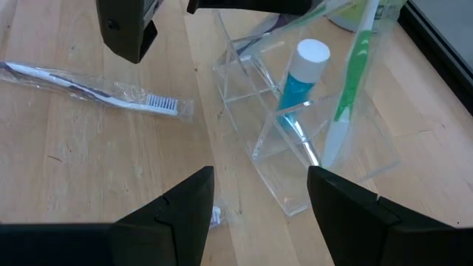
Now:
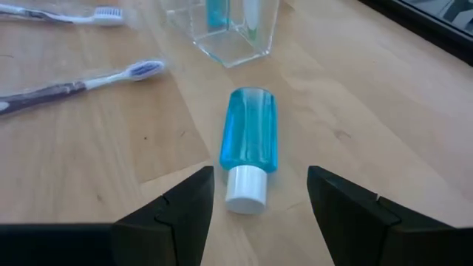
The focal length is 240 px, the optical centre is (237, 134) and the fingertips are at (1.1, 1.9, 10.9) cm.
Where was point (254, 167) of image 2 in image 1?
out of view
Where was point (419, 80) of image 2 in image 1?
out of view
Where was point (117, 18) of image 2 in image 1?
[171, 112]
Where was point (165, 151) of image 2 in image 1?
out of view
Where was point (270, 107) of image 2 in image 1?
out of view
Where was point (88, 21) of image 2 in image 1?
[138, 109]
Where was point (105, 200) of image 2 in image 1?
out of view
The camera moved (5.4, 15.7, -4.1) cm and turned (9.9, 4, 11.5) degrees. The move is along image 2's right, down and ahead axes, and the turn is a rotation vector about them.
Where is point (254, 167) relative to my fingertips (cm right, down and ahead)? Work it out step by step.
Match in image 1: out of view, so can't triangulate
Estimated depth ≈ 13.1 cm
Right of the camera = (x - centre x) × depth / focal length = (254 - 237) × 13.1 / 240 = 0.9 cm
Down from the camera = (y - centre y) × depth / focal length = (167 - 134) × 13.1 / 240 = 1.8 cm
Offset = (right, down, depth) - fingertips = (0.9, 1.8, 13.1) - (1.1, 1.9, 10.9) = (-0.2, -0.1, 2.2) cm
Between the fingers? no
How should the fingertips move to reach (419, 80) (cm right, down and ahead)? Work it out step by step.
Match in image 1: out of view, so can't triangulate
Estimated depth ≈ 23.0 cm
Right of the camera ≈ 17.7 cm
Down from the camera ≈ -5.3 cm
Offset = (right, down, depth) - fingertips = (17.7, -5.3, 23.0) - (1.1, 1.9, 10.9) = (16.6, -7.2, 12.1) cm
Between the fingers? no
